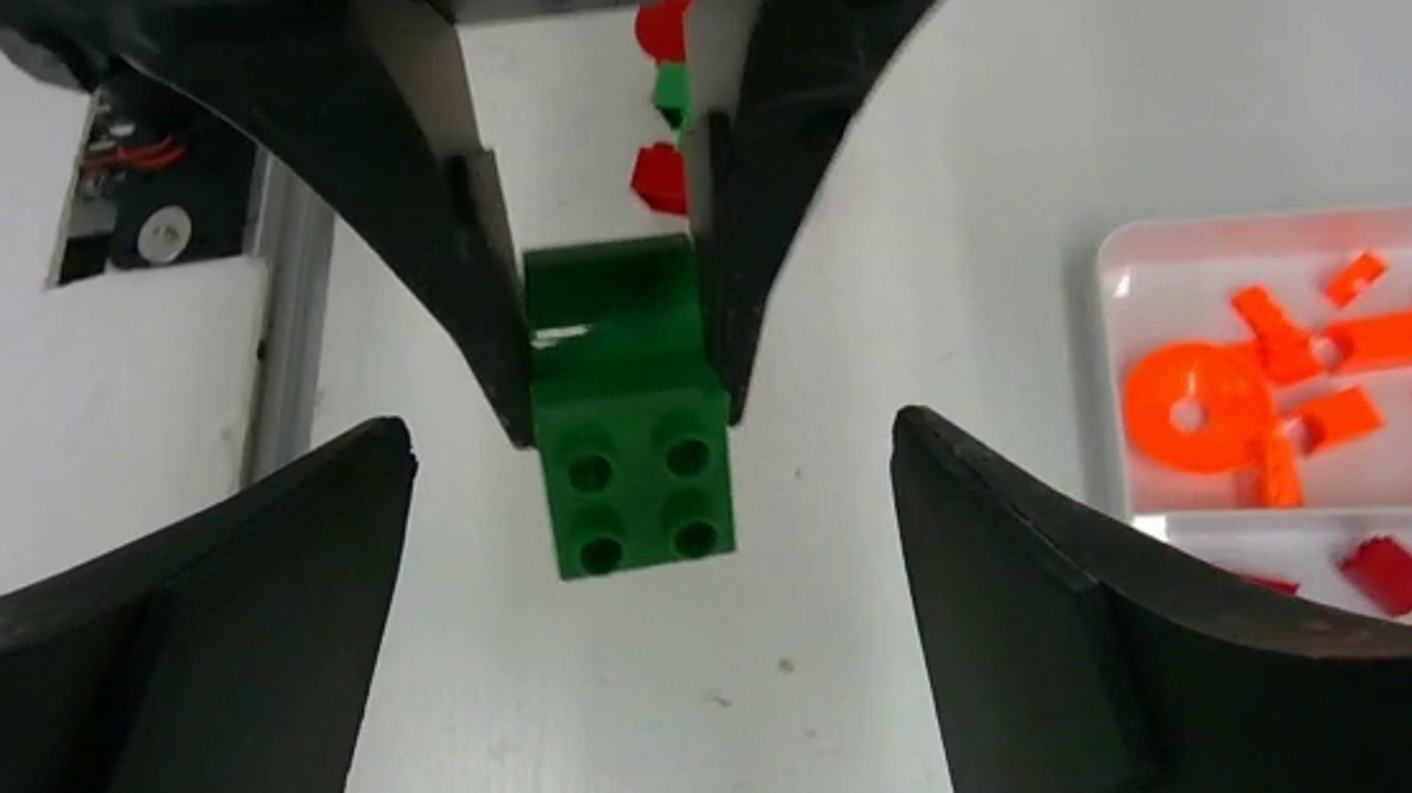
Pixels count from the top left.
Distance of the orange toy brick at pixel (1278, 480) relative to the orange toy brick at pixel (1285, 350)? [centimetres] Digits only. 5.4
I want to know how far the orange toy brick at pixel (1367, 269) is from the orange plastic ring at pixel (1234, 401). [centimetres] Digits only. 6.8
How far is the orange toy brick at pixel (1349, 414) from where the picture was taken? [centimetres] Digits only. 33.3
